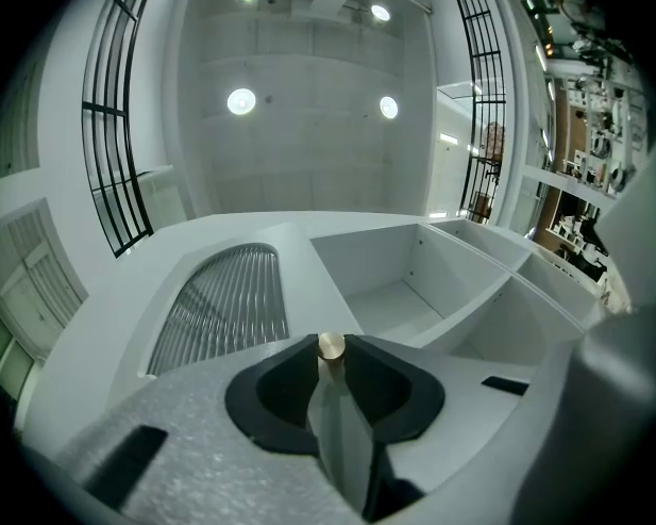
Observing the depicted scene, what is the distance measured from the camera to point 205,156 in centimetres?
279.5

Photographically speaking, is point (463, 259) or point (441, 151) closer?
point (463, 259)

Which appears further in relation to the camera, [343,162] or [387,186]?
[387,186]

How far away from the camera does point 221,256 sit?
0.867ft

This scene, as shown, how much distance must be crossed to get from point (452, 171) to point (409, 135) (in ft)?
5.93

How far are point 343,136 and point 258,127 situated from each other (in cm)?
208.1

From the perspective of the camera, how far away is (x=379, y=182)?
428.2 cm

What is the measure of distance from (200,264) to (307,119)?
4401mm

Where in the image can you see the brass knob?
(332,346)

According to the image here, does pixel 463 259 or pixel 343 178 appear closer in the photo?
pixel 463 259

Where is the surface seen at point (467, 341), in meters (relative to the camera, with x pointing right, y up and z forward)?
(0.389, -0.226, 0.342)

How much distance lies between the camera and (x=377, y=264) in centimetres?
51.5

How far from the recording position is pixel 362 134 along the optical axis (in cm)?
345.1

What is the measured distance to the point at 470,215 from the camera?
127.44 inches

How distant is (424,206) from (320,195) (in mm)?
2915

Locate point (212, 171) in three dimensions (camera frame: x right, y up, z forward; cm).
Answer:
(-277.1, 212.7, 303.4)

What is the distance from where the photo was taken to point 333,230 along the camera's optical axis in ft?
3.60

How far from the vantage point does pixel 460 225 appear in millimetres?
551
